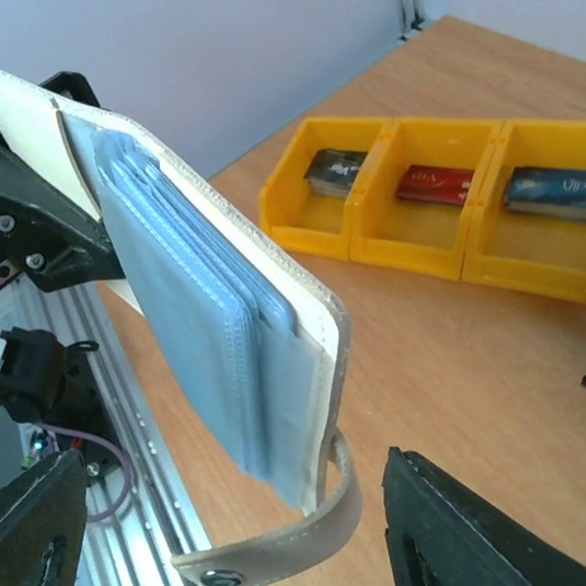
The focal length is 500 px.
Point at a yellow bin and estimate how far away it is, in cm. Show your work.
Pixel: (548, 256)
Edge pixels: (538, 294), (568, 121)
Size in the image = √((568 − 538)² + (294 − 121)²) = 176 px
Actual size ≈ 17.9 cm
Depth = focal length × actual size / size in the image = 500 × 17.9 / 176 = 50.9 cm
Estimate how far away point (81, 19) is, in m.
0.624
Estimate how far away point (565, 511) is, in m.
0.391
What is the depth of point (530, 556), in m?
0.057
